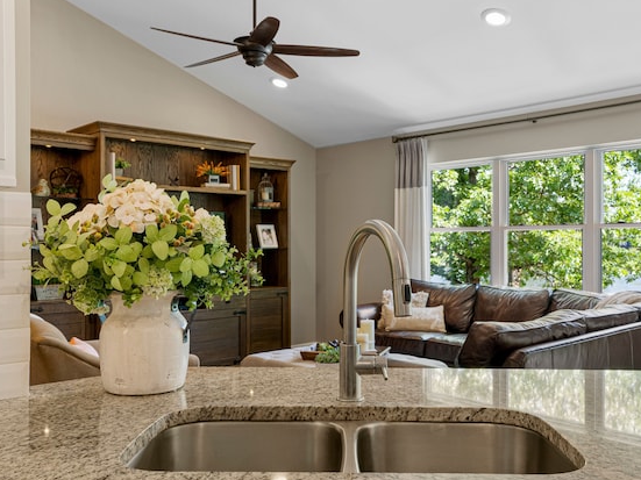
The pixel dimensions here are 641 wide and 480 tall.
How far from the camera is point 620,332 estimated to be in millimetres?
3496

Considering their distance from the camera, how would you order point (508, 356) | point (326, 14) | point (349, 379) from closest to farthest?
1. point (349, 379)
2. point (508, 356)
3. point (326, 14)

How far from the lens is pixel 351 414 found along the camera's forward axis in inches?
49.7

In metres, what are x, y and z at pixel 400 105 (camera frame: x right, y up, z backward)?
(0.80, 1.35, -6.20)

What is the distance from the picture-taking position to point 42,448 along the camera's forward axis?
40.4 inches

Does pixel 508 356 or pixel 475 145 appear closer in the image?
pixel 508 356

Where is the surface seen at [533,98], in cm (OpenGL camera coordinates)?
(190, 126, -551)

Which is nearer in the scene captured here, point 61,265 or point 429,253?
point 61,265

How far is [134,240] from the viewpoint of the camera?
1317mm

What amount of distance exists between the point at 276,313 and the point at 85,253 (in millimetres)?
5595

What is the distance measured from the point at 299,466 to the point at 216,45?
17.0 feet

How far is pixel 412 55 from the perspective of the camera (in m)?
5.19

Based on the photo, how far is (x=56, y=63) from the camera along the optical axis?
565 cm

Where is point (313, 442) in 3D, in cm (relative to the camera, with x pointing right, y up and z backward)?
(-1, -41, -126)

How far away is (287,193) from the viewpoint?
7041 millimetres

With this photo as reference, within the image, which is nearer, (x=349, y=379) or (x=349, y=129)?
(x=349, y=379)

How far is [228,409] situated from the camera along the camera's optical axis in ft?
4.20

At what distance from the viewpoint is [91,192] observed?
18.2ft

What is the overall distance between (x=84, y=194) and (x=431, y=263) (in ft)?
11.5

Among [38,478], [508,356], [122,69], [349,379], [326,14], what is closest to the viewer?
[38,478]

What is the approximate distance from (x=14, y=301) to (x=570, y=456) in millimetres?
1146

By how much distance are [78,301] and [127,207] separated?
0.22 meters

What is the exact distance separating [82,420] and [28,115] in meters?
0.67
